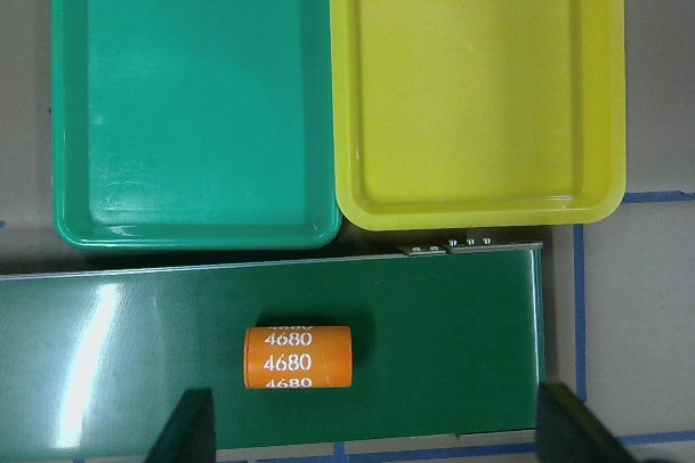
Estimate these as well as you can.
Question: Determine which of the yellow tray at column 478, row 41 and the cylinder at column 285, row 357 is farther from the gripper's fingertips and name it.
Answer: The yellow tray

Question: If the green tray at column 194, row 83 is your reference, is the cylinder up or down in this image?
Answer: Down

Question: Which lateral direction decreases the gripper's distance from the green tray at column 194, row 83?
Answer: Left

